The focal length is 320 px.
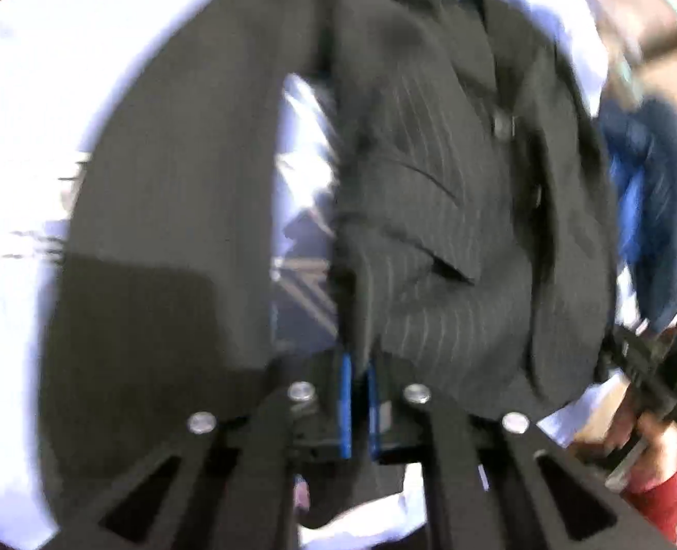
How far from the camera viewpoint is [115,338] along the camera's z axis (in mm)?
100

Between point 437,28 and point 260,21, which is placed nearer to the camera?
point 260,21

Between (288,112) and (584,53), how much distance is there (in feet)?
2.65

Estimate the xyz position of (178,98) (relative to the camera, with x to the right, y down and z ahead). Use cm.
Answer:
(-7.1, -7.5, 10.9)

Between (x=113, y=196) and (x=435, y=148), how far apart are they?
14.4 centimetres

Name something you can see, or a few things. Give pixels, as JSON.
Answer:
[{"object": "black pinstriped jacket", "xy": [444, 198]}]

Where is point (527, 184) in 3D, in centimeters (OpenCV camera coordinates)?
(14.8, -6.9, 20.9)

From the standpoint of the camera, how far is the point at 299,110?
0.454ft

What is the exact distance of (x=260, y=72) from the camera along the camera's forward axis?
12.7 cm

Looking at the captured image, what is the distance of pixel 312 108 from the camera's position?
141 mm

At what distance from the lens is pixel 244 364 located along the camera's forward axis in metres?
0.12

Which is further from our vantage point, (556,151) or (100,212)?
(556,151)

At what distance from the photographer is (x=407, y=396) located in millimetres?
73

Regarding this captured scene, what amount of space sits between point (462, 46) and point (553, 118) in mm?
111

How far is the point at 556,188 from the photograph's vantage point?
0.676 feet

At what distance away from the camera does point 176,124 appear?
0.11 meters

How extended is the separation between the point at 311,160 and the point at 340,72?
51 mm

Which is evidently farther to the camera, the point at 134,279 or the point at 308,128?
the point at 308,128
